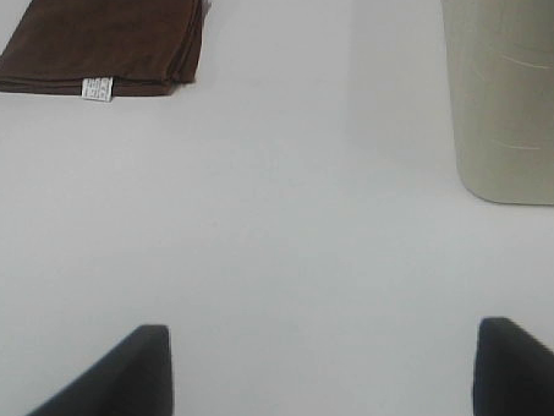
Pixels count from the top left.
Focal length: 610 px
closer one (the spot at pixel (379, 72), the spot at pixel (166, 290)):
The spot at pixel (166, 290)
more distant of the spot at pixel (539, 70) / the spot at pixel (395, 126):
The spot at pixel (395, 126)
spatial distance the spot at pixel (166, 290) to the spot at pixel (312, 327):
10 cm
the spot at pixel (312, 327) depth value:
40 cm
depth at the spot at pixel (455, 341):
38 cm
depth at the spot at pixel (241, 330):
40 cm
